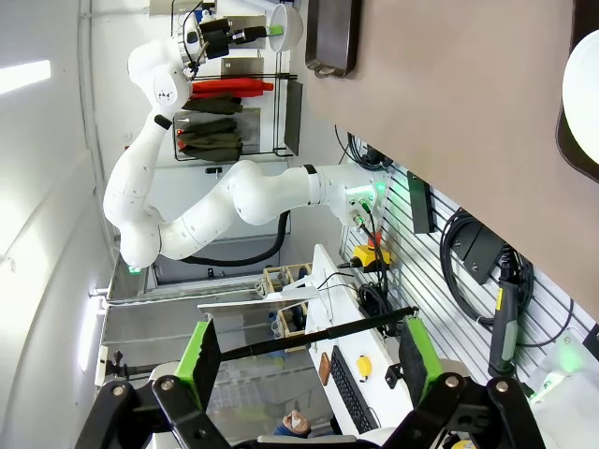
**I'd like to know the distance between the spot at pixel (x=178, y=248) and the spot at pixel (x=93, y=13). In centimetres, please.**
~398 cm

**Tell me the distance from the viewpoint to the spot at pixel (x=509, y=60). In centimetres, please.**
~31 cm

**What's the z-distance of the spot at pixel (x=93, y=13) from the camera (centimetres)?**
~286 cm

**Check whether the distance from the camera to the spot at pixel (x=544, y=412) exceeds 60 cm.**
No

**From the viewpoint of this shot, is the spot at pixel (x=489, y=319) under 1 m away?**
Yes

